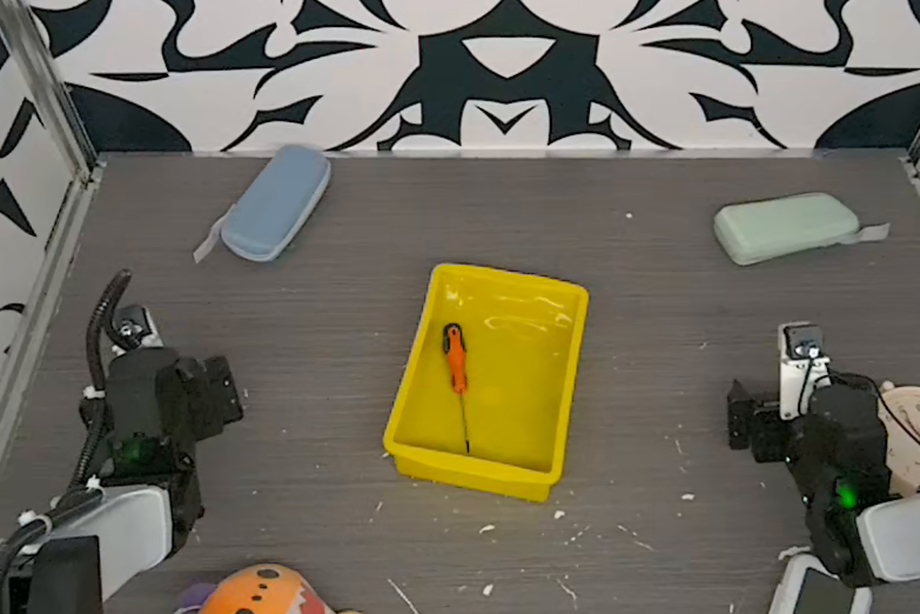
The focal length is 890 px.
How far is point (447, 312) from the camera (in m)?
1.081
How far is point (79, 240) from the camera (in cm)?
119.8
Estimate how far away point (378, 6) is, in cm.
110.7
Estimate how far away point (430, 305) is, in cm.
99.1
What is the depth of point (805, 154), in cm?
128.0
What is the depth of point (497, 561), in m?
0.886
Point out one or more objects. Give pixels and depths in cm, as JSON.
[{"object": "orange black handled screwdriver", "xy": [454, 336], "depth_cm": 102.1}, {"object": "yellow plastic bin", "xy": [524, 336], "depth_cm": 104.7}]
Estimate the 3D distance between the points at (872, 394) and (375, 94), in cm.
72.4
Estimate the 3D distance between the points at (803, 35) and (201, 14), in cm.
76.4
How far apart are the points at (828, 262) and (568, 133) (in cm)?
39.2
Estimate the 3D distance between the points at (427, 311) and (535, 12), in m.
0.407
